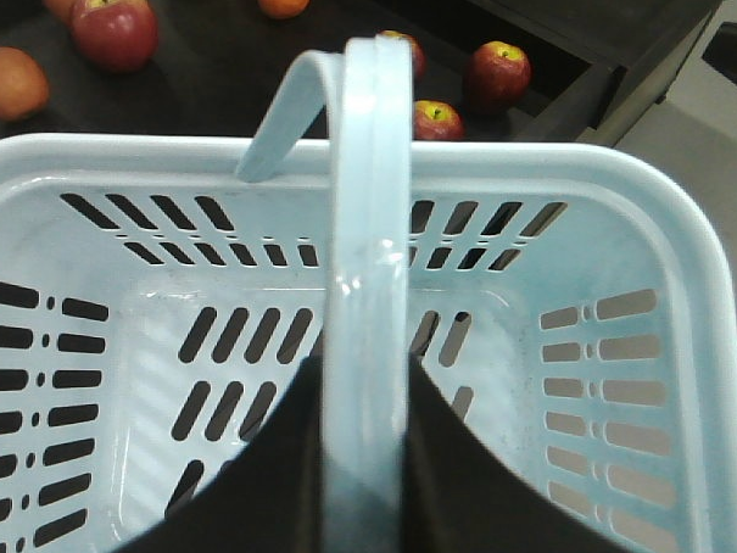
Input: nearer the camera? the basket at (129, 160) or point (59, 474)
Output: the basket at (129, 160)
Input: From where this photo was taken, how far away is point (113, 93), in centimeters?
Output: 70.0 cm
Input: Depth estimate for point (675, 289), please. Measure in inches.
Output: 8.1 in
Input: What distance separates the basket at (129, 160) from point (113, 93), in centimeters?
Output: 56.2 cm
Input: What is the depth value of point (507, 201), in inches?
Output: 9.3 in
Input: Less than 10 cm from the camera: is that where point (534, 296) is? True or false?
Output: false
